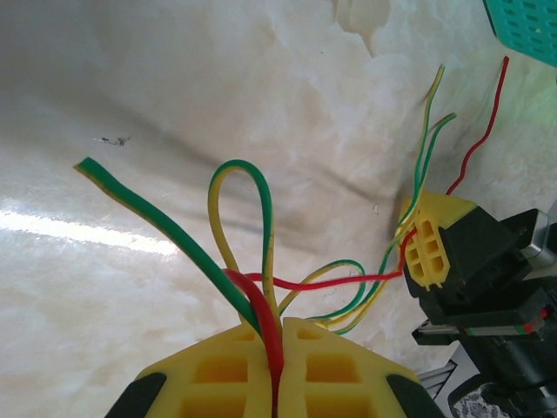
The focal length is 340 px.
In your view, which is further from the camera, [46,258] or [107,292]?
[107,292]

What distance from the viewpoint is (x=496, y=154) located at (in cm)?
33.1

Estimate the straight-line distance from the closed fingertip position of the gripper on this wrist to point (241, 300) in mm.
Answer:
29

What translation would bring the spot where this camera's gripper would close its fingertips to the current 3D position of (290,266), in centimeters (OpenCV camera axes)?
(1.0, -0.1, 12.0)

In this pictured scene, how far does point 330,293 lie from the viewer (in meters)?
0.26

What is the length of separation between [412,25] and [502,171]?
250mm

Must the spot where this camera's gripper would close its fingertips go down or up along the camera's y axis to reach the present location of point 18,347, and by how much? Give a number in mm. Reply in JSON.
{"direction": "down", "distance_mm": 19}

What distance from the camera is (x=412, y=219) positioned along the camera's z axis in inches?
9.16

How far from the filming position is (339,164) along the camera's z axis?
20.0 centimetres

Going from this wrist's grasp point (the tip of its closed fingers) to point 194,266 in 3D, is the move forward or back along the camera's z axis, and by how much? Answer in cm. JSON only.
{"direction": "forward", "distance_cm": 7.5}

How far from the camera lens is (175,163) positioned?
139 mm

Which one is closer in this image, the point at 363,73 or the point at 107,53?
the point at 107,53

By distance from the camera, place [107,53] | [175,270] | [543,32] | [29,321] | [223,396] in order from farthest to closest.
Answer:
[543,32] > [175,270] > [29,321] > [107,53] > [223,396]

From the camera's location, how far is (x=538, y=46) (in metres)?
0.21

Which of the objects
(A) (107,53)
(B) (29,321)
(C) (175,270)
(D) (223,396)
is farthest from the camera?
(C) (175,270)

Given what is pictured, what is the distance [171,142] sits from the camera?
0.14m

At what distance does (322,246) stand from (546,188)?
1.511ft

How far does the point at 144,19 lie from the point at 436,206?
7.66 inches

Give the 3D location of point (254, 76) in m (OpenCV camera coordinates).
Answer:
(-0.008, -0.057, 0.143)

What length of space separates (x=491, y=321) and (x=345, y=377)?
160 mm

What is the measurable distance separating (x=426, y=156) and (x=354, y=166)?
8.0cm

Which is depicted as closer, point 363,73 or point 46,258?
point 46,258

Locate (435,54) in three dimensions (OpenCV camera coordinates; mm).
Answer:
(100, -97, 208)

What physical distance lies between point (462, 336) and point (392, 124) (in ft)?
0.47

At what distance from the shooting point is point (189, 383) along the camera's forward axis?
0.06 m

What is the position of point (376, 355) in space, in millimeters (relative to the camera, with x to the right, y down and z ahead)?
(22, 30, 71)

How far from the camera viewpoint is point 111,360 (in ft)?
0.54
